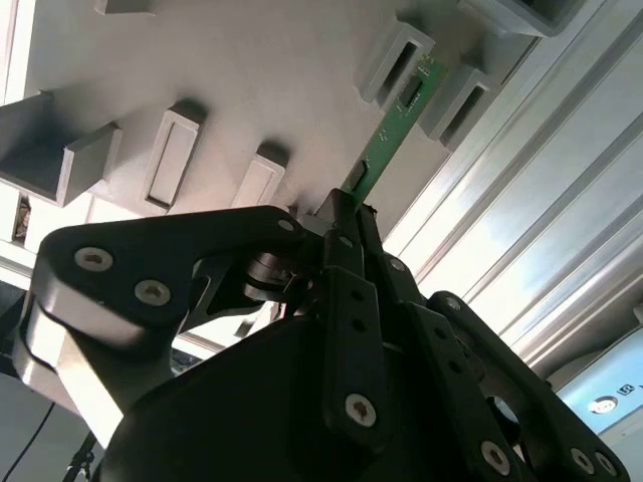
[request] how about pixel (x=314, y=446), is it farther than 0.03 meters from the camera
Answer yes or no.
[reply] Yes
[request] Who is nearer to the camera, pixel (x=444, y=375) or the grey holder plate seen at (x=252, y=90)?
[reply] The nearer one is pixel (x=444, y=375).
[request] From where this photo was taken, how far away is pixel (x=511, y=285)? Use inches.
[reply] That's 10.4 inches.
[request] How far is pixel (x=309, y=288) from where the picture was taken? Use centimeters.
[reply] Maybe 11.0 centimeters.
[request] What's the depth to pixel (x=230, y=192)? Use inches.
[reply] 8.8 inches or so.
